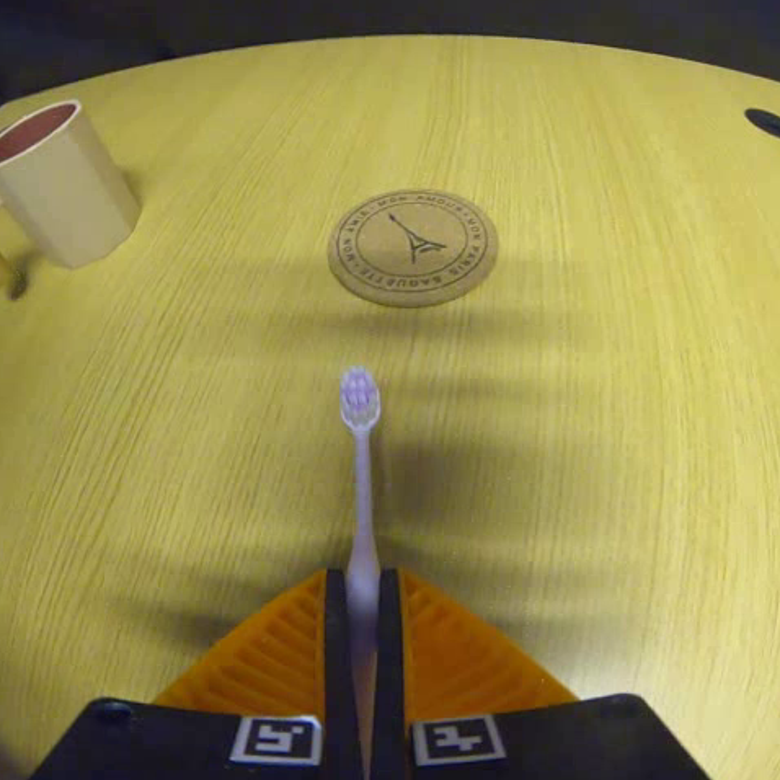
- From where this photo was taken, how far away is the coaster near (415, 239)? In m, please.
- Maybe 0.274 m.
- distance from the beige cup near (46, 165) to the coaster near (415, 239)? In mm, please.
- roughly 211 mm
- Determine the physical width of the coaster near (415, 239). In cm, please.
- I'd put it at 8.9 cm.
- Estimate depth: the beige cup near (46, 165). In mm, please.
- I'd estimate 239 mm.
